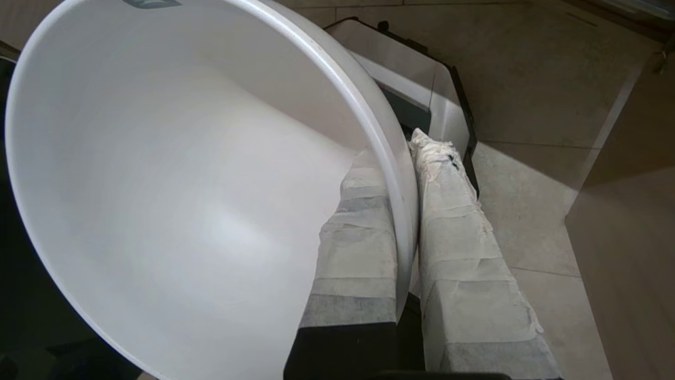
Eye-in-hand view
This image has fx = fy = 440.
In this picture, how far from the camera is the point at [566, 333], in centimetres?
Approx. 111cm.
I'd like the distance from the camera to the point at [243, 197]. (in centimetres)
Approx. 17cm.
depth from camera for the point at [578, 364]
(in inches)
Approx. 44in.
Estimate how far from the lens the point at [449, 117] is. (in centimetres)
Approx. 85cm.
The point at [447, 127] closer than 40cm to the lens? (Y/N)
N.
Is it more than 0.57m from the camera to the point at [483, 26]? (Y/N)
Y.
